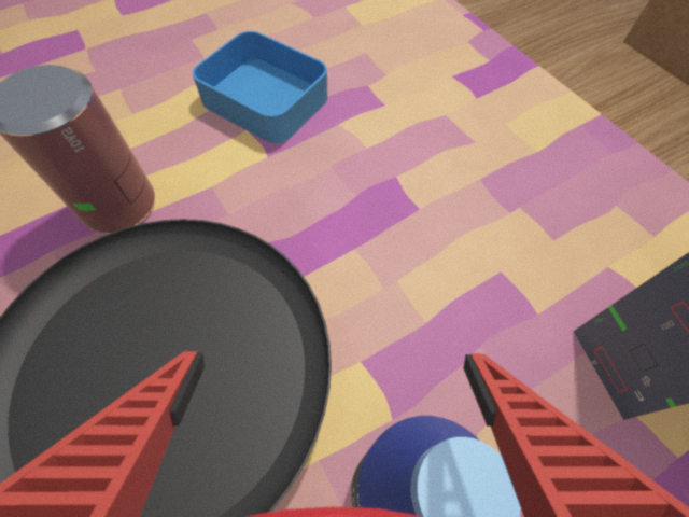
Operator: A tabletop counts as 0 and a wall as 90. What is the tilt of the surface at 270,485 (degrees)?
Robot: ~30°
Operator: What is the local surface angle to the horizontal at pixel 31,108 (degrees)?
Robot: ~0°
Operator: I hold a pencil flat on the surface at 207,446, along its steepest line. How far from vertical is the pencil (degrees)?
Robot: ~90°
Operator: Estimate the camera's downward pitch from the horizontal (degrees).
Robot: ~61°
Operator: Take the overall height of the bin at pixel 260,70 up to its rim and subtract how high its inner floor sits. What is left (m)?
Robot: ~0.033 meters
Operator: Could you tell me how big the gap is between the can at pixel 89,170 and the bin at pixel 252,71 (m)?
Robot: ~0.104 meters
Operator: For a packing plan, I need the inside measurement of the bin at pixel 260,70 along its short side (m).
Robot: ~0.090 meters
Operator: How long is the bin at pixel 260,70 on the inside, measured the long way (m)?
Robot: ~0.110 meters
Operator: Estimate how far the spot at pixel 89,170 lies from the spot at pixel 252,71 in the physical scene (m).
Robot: ~0.236 meters
